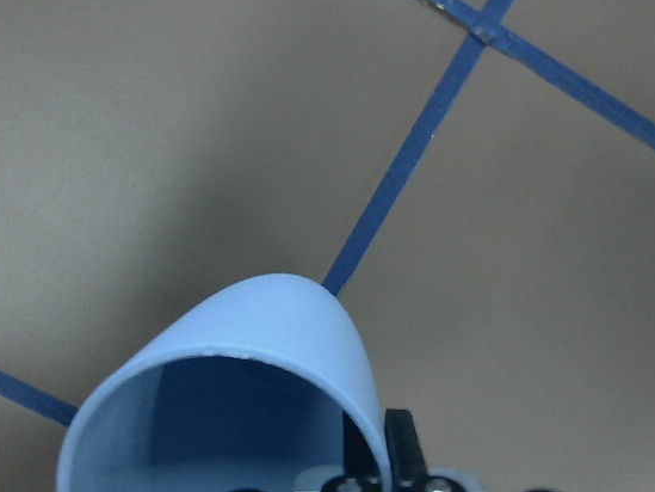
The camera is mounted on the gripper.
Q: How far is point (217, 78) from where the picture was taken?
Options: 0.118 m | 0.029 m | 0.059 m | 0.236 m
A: 0.236 m
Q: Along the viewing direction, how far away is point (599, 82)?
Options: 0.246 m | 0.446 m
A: 0.246 m
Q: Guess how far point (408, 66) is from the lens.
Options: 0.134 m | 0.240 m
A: 0.240 m
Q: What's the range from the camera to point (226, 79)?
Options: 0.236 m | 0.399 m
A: 0.236 m
